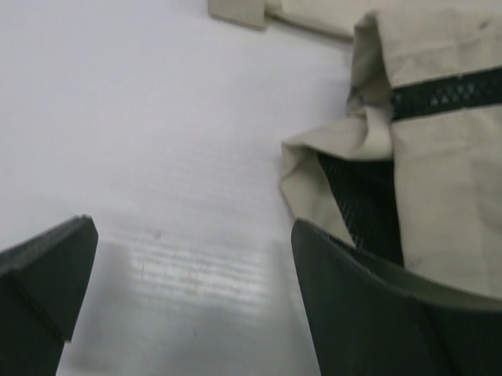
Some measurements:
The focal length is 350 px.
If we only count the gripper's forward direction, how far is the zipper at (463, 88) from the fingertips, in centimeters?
2.7cm
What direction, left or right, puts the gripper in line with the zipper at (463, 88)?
right
